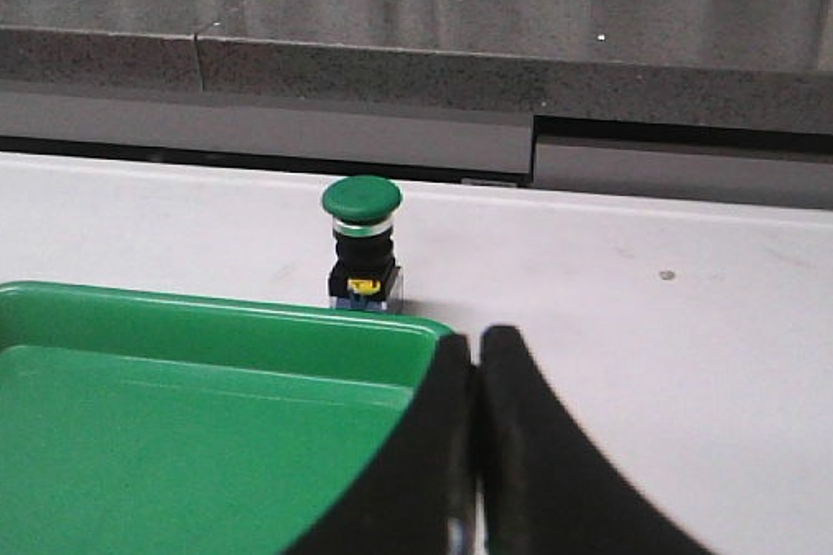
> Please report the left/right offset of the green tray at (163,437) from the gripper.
Left: 136 mm.
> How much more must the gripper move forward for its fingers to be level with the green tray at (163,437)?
189 mm.
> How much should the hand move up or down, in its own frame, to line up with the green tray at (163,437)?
Down: 159 mm.
